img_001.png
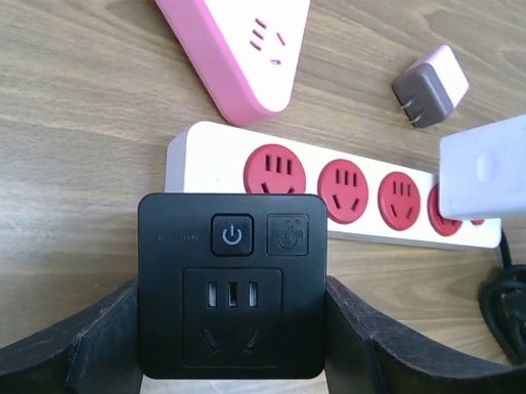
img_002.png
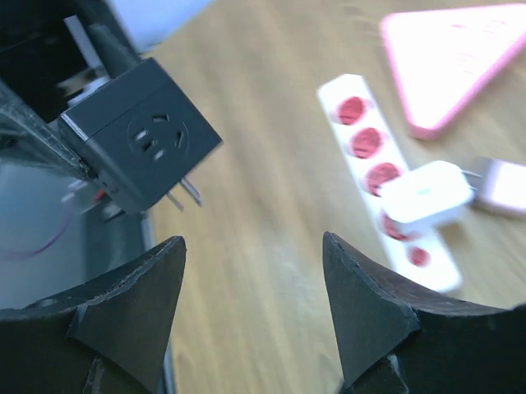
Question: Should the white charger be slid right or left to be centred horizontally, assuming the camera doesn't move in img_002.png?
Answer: left

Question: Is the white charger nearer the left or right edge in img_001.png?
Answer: right

